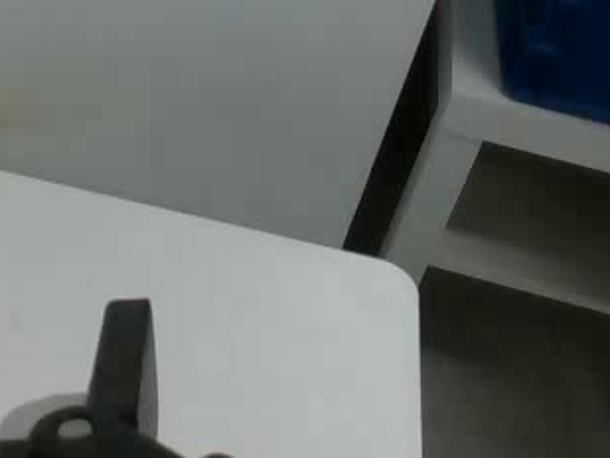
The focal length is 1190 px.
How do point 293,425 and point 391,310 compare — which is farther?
point 391,310

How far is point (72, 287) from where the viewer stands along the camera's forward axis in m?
0.811

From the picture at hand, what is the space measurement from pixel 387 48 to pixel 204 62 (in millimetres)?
182

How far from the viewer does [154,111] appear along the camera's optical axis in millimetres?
1224

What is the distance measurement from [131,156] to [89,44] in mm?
146

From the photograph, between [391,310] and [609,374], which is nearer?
[391,310]

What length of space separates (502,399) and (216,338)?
36.41 inches

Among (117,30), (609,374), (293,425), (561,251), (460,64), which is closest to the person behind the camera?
(293,425)

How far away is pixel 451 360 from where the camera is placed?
169.6 centimetres

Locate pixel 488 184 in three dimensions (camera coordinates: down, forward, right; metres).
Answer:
(-0.060, 1.606, 0.242)

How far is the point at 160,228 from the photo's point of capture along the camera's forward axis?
879mm

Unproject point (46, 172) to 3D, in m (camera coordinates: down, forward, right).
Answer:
(-0.061, 1.286, -0.282)

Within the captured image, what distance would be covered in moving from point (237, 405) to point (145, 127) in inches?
20.74

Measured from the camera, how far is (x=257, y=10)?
113.7 cm

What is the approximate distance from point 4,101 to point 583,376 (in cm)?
94.3

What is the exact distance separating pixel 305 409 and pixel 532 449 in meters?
0.890

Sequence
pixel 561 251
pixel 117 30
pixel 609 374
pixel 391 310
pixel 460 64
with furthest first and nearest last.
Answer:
pixel 609 374
pixel 561 251
pixel 460 64
pixel 117 30
pixel 391 310

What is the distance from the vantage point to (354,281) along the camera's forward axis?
0.897 m

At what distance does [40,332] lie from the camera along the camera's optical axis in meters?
0.775

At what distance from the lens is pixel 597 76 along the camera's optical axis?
1264 mm

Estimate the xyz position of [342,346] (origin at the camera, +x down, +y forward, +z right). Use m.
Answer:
(0.082, 0.844, 0.026)

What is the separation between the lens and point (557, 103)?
1.289 m

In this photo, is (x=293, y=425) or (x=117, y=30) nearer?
(x=293, y=425)
